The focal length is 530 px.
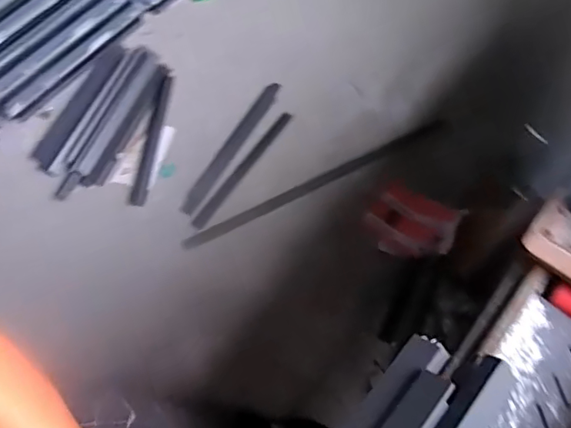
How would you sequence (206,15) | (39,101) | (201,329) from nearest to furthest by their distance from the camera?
(201,329) < (39,101) < (206,15)

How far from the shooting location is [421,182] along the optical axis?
1.458m

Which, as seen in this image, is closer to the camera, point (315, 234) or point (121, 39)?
point (315, 234)

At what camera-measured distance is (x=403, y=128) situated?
4.979 feet

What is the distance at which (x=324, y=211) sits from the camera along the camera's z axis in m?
1.487

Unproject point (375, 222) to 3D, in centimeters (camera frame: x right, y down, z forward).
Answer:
(24.6, 2.2, 145.0)

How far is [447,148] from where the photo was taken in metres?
1.457

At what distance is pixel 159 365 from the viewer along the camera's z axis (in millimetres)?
1336

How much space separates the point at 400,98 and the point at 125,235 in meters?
0.872

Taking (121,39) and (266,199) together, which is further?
(121,39)

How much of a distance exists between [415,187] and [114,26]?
3.348 feet

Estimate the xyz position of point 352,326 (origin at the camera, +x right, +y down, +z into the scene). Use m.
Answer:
(0.167, 0.280, 1.337)

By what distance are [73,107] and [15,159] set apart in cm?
22.8

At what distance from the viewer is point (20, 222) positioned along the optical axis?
143.8 cm

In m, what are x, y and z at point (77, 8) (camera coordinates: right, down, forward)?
(-0.575, -0.568, 1.473)

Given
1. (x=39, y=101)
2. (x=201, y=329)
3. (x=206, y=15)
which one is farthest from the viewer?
(x=206, y=15)

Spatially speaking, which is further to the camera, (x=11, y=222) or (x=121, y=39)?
(x=121, y=39)

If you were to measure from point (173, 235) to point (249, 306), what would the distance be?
0.952 ft

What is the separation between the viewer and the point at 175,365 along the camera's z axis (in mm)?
1336

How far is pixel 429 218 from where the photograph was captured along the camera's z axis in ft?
4.664

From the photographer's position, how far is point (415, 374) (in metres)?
0.510

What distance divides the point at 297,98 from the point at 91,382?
0.960m

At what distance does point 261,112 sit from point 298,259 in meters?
0.461
